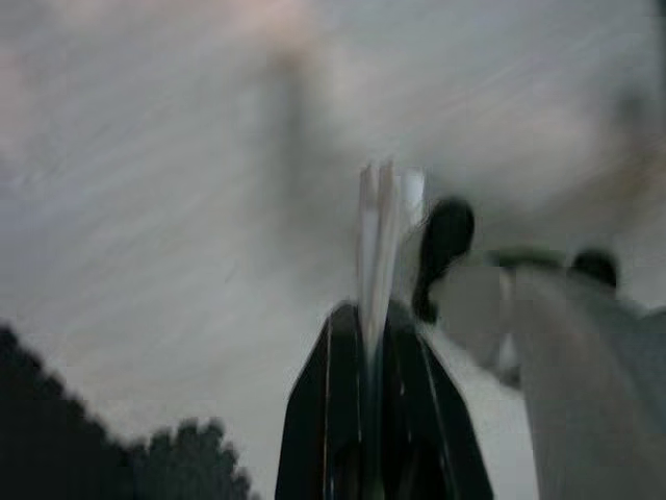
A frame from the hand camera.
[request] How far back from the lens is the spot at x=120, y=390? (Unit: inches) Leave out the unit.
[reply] 27.3
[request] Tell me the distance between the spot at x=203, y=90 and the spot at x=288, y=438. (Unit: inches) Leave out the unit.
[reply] 24.2
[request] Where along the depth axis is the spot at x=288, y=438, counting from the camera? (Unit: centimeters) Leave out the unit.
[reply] 7.2
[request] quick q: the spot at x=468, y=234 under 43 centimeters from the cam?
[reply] no
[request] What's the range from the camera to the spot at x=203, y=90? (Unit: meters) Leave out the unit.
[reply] 0.599
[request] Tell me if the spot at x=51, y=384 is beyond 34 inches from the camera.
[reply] no
